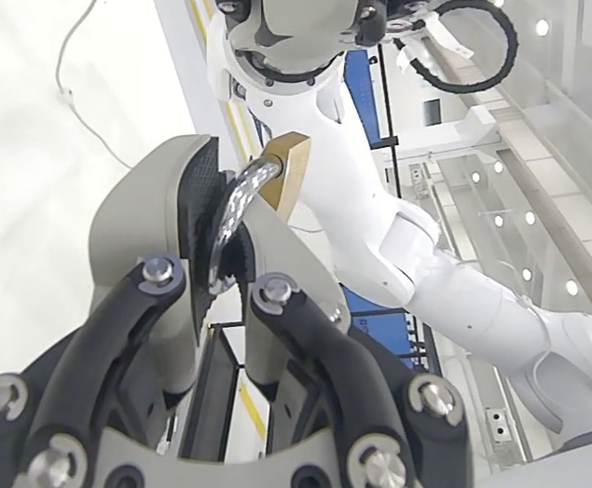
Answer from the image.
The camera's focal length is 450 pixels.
The distance between the lens and the point at (69, 399) is 2.6 inches.
Measured from the camera, the point at (397, 426) is 2.9 inches away.
Between the point at (537, 71) and the point at (215, 441), the one more in the foreground is the point at (215, 441).
From the look of it, the point at (91, 58) is 16.4 inches from the camera.
